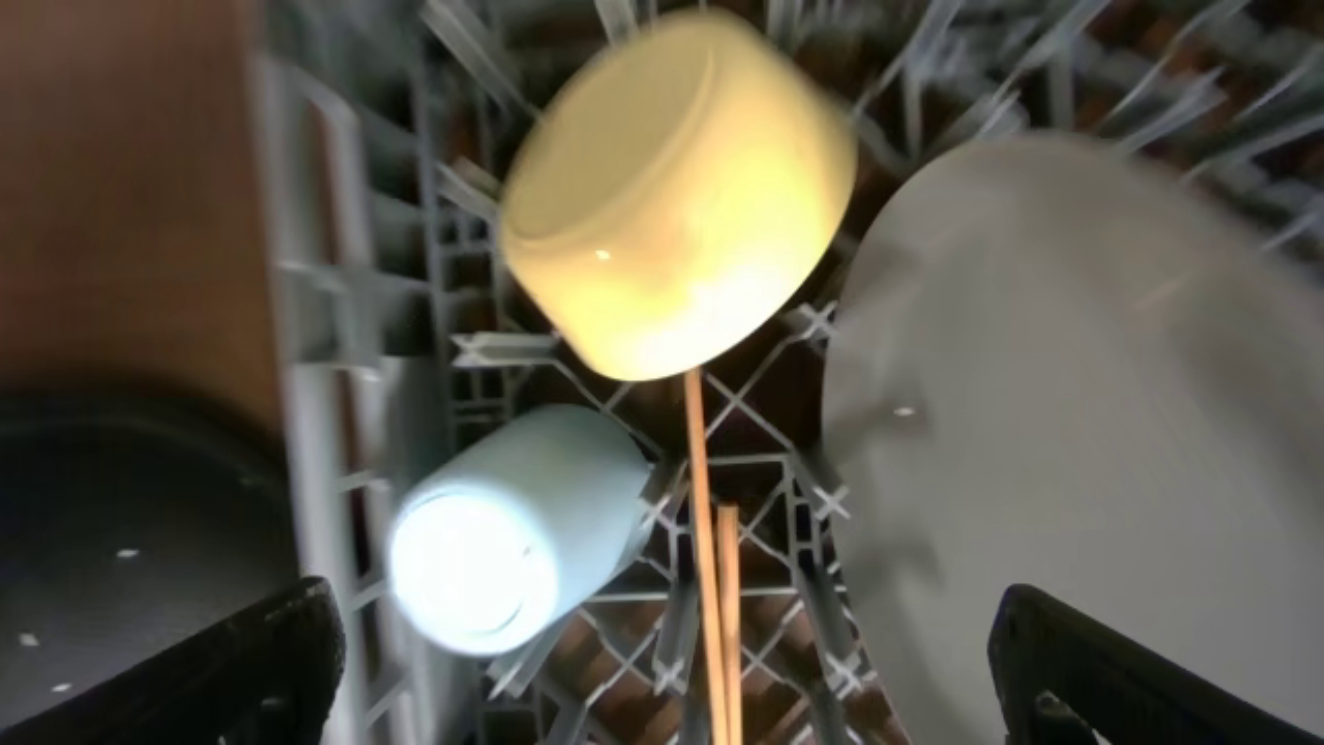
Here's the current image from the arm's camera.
Question: depth check: the dishwasher rack vs the small yellow bowl, which is farther
Answer: the dishwasher rack

Question: How much is the width of the small yellow bowl? Report lengths in metres.
Answer: 0.102m

Question: Straight-line distance, the wooden chopstick at 700,503 to the dishwasher rack at 402,83? Report lengths in metres.
Answer: 0.217m

